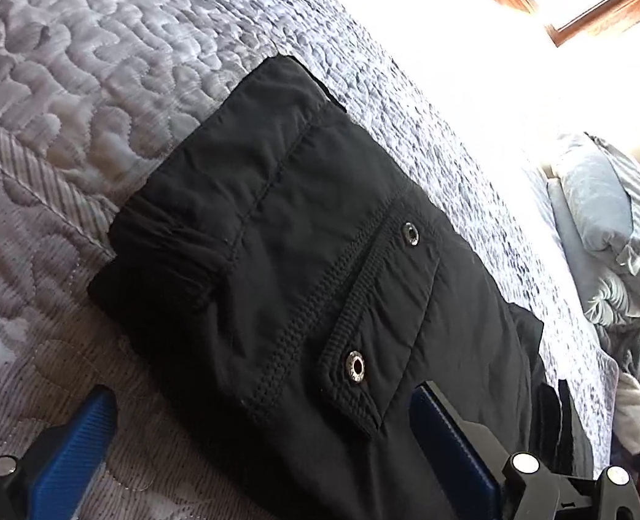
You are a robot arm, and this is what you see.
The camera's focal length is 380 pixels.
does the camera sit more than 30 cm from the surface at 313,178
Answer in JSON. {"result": false}
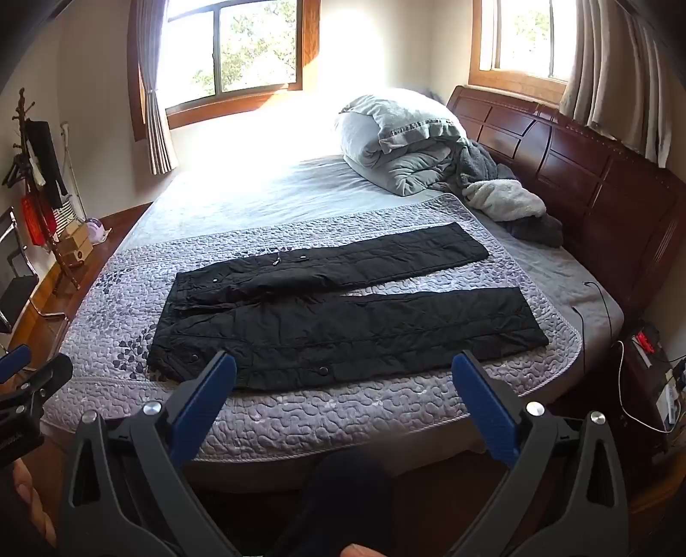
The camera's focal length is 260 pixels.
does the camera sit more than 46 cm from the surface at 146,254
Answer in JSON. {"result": true}
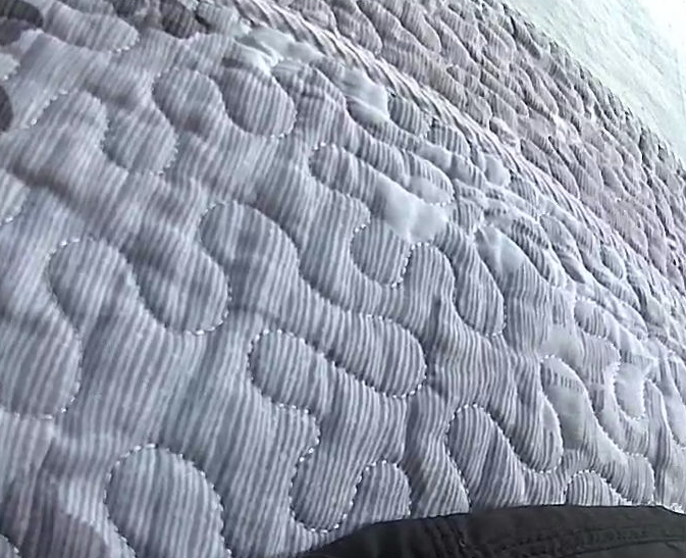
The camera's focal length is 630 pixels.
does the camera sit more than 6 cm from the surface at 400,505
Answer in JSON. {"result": true}
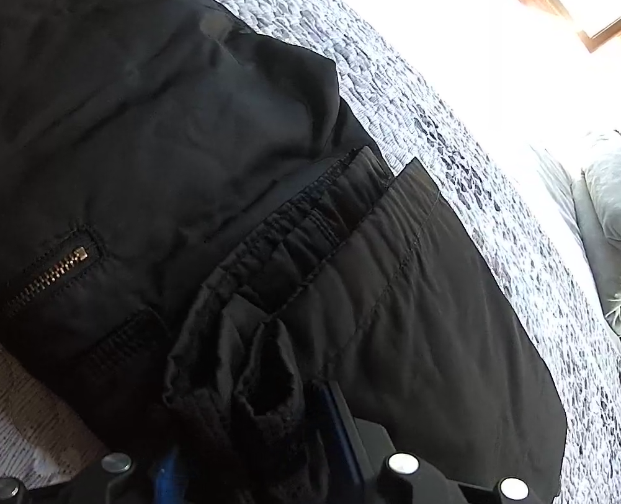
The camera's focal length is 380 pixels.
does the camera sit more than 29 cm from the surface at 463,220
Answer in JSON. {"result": true}
